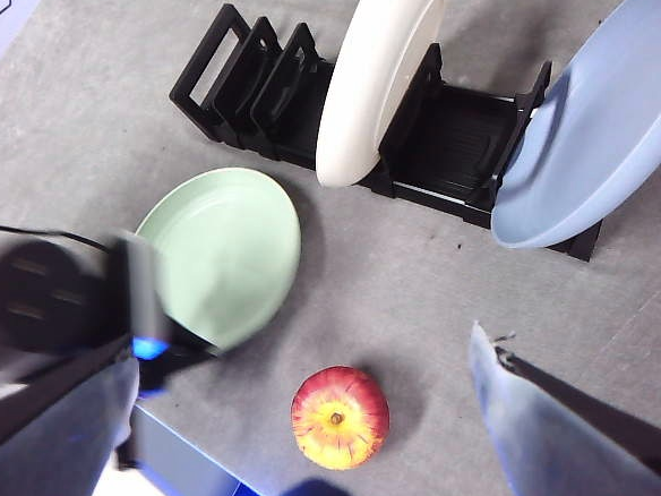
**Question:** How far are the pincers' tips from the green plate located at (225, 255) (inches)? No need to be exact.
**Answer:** 15 inches

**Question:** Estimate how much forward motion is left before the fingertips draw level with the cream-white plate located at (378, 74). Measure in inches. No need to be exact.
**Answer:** 9 inches

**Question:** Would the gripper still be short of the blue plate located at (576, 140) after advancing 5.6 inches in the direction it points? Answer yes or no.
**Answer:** Yes

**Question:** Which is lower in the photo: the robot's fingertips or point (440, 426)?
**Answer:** Point (440, 426)

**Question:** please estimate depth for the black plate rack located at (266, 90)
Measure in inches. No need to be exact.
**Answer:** 19 inches

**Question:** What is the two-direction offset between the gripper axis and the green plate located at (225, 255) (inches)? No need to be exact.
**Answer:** Left by 3 inches, down by 5 inches

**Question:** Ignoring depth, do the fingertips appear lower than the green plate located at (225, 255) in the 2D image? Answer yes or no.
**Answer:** Yes

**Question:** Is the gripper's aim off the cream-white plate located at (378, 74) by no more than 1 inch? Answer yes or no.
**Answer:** No

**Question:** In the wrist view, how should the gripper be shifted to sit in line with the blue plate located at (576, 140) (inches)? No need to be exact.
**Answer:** Right by 8 inches, up by 0 inches

